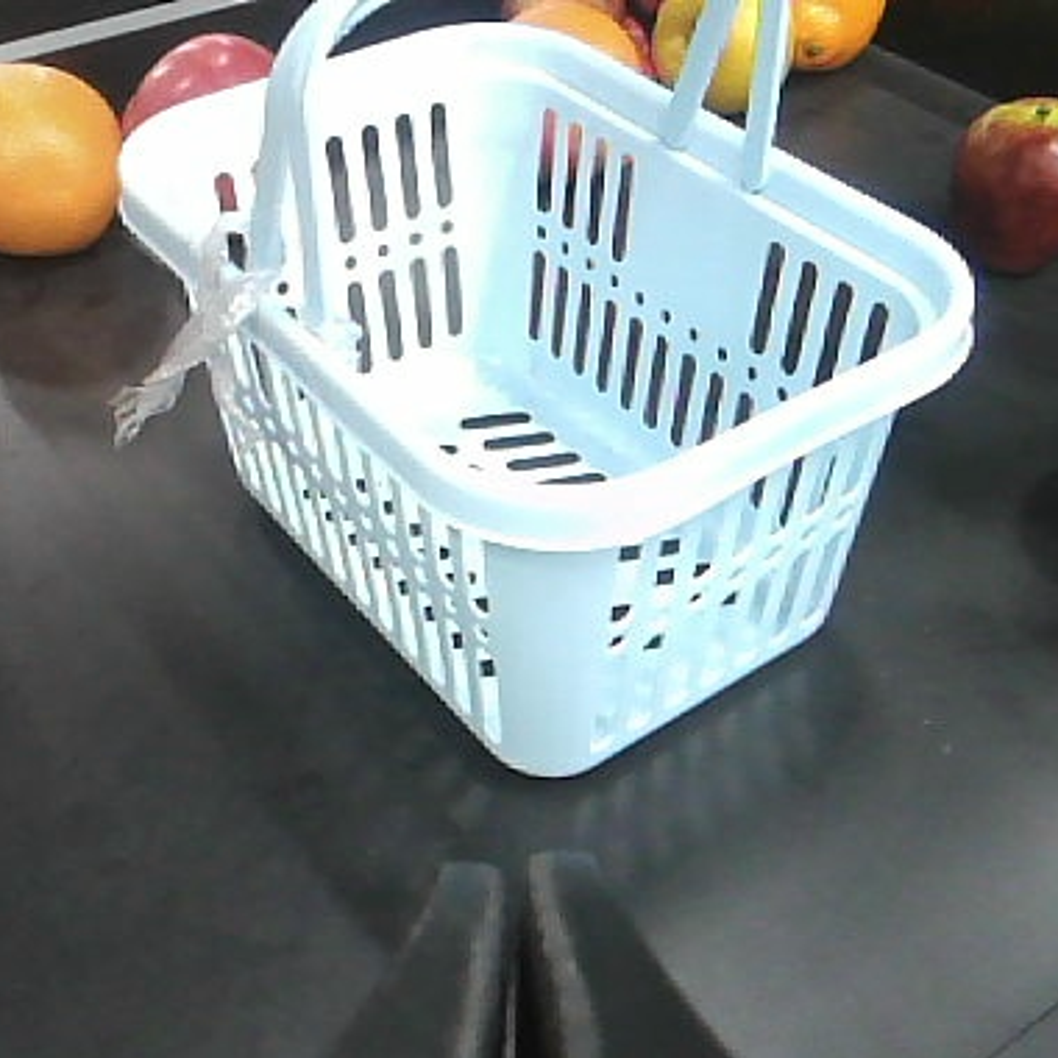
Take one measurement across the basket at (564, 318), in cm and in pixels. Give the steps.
Actual size: about 23.6 cm
Endpoints: (271, 515), (799, 161)
Apparent size = sqrt((799 - 271)^2 + (515 - 161)^2) = 636 px
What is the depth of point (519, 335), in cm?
61.9
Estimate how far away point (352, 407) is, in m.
0.39
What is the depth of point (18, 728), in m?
0.49
